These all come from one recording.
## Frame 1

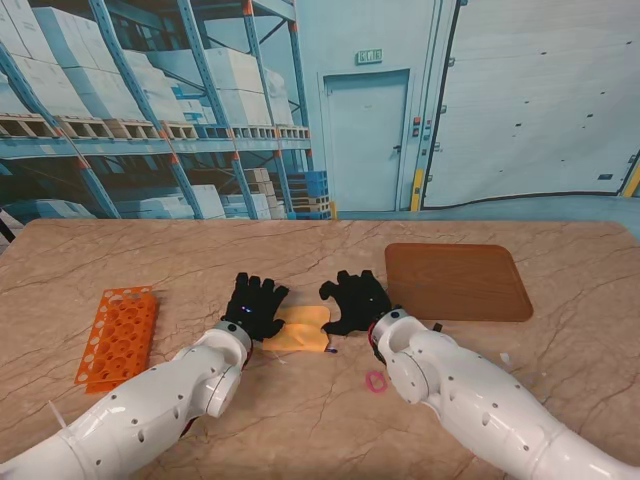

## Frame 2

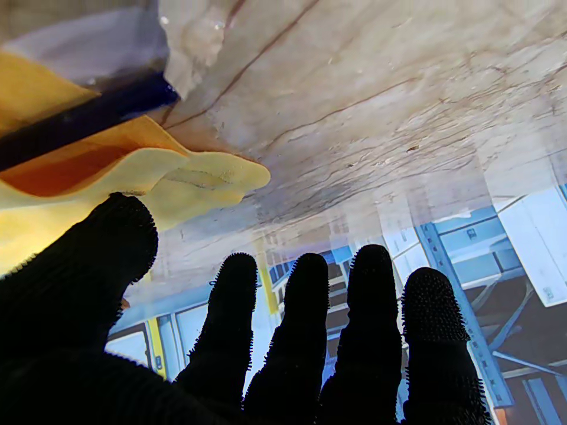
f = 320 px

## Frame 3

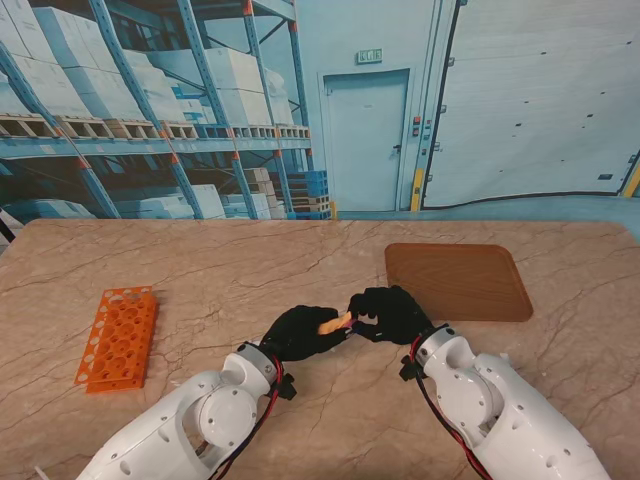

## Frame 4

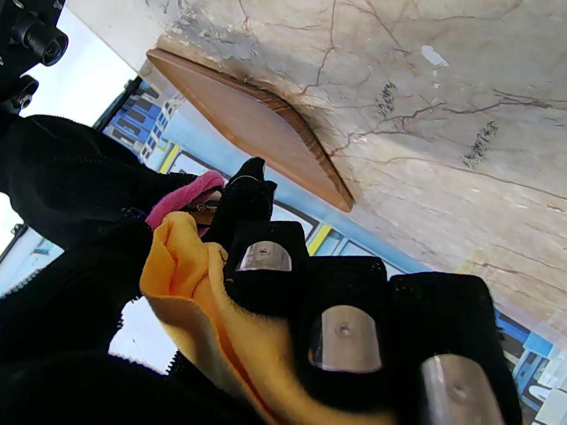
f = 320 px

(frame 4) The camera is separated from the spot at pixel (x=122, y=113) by 96.6 centimeters.
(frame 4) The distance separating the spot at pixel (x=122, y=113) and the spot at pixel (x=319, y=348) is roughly 108.1 centimeters.
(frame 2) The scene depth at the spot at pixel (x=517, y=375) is 31.2 centimeters.
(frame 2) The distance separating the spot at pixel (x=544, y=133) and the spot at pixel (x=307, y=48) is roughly 15.3 centimeters.
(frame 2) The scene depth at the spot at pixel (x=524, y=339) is 31.9 centimeters.
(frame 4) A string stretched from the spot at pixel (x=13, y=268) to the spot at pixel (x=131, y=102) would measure 63.6 centimeters.
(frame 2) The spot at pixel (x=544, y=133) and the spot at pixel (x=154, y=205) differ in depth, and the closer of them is the spot at pixel (x=154, y=205).
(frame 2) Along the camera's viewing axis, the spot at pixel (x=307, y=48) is 6.9 centimeters out.
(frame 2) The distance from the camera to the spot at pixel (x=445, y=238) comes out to 37.4 centimeters.
